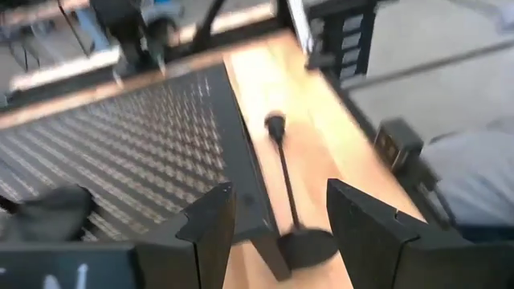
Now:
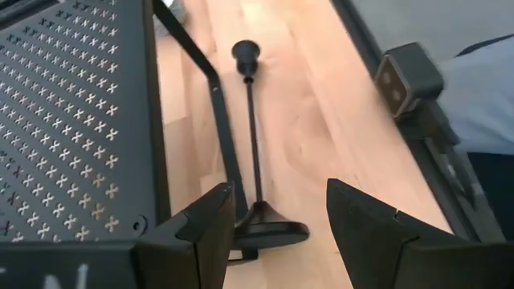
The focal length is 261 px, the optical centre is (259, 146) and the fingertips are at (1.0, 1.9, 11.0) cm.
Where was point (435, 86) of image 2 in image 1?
[418, 142]
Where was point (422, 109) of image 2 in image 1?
[411, 161]
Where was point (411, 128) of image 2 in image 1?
[405, 178]
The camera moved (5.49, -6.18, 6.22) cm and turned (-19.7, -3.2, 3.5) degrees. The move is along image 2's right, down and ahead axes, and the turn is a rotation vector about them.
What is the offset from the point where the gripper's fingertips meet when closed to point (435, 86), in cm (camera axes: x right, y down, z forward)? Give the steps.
Match in image 1: (418, 142)
Lens distortion: small
With the camera's turn undone = (418, 142) rotated by (19.7, 3.2, -3.5) degrees = (449, 34)
Shift in y = 34 − 86 = -52 px
Pixels from centre = 34 − 146 = -112 px
Depth = (focal length × move down − pixels from centre × move ahead) ÷ shift = (261 × (-6.18) − (-112) × 6.22) ÷ (-52) = (-1612.98 − (-696.64)) ÷ (-52) = -916.34 ÷ (-52) = 17.6 cm
Right of the camera ≈ 12.1 cm
Down from the camera ≈ -4.1 cm
From the fingertips = (right, down, depth) − fingertips = (12.1, -4.1, 17.6) − (1.0, 1.9, 11.0) = (11.1, -6.0, 6.6) cm
Is that point where the fingertips would close? no
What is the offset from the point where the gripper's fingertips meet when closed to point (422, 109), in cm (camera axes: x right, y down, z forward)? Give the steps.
Match in image 1: (411, 161)
Lens distortion: small
With the camera's turn undone = (411, 161) rotated by (19.7, 3.2, -3.5) degrees = (437, 57)
Shift in y = 57 − 109 = -52 px
Pixels from centre = 57 − 146 = -89 px
Depth = (focal length × move down − pixels from centre × move ahead) ÷ shift = (261 × (-6.18) − (-89) × 6.22) ÷ (-52) = (-1612.98 − (-553.58)) ÷ (-52) = -1059.4 ÷ (-52) = 20.4 cm
Right of the camera ≈ 12.9 cm
Down from the camera ≈ -2.9 cm
From the fingertips = (right, down, depth) − fingertips = (12.9, -2.9, 20.4) − (1.0, 1.9, 11.0) = (11.9, -4.8, 9.4) cm
Is that point where the fingertips would close? no
